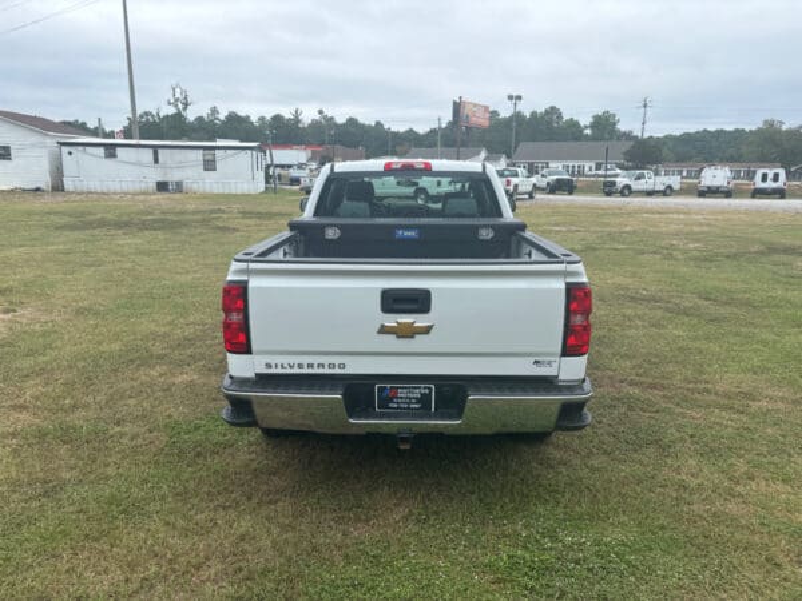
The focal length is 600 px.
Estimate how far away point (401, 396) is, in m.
3.096
